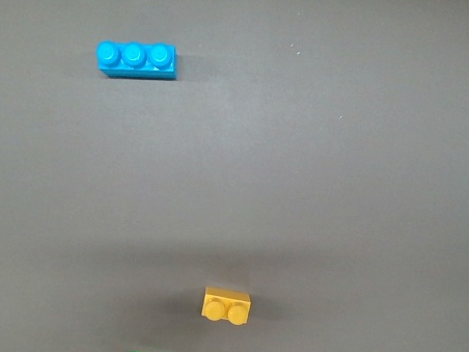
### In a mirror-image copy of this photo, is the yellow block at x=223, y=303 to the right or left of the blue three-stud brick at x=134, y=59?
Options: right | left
left

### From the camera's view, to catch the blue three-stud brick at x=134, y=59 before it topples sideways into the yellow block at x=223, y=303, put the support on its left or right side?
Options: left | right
right

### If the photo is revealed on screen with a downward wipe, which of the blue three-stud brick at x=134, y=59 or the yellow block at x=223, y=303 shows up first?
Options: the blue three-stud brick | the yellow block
the blue three-stud brick

